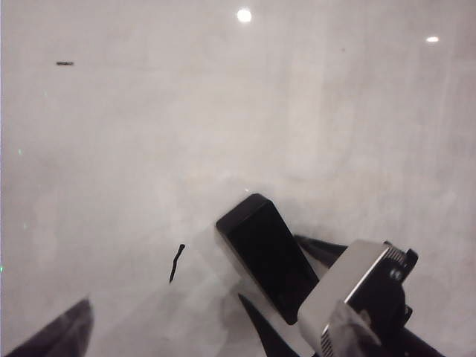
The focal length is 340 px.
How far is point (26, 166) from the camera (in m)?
0.23
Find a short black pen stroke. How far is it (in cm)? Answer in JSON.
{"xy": [175, 262], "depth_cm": 29.3}
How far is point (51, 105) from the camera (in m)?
0.23
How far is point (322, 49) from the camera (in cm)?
30.0
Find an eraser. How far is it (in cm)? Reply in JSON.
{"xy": [268, 256], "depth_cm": 29.6}
